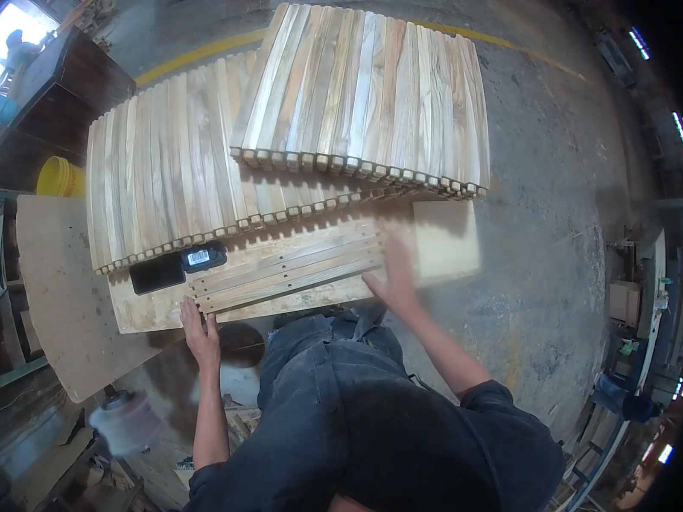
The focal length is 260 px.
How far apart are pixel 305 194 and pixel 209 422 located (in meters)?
0.48

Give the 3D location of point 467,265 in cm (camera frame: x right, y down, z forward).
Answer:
(32.5, 2.1, 62.0)

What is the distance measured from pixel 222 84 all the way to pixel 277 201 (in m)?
0.33

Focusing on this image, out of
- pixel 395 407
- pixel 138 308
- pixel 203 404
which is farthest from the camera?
pixel 138 308

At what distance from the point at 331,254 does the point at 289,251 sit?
0.09 metres

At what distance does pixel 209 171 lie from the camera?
0.46 m

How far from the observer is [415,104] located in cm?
43.8

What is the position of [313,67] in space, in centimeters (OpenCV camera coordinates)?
(-4.1, -36.3, 40.8)

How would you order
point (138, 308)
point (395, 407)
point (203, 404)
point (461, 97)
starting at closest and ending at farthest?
point (395, 407) → point (203, 404) → point (461, 97) → point (138, 308)

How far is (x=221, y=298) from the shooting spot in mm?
523

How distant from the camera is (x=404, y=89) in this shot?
0.43m

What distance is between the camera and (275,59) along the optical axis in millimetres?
395

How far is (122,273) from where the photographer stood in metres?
0.50

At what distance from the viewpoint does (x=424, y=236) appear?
60.7 centimetres

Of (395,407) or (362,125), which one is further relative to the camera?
(362,125)

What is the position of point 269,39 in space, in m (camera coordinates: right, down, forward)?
(-0.131, -0.454, 0.392)

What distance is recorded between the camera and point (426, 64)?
443 mm

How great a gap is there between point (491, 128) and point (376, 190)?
178.5 centimetres

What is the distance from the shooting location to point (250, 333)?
1.37 metres

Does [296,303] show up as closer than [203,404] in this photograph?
No

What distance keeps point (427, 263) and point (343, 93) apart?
414mm

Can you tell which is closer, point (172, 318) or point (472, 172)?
point (472, 172)

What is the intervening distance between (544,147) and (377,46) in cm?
223.6
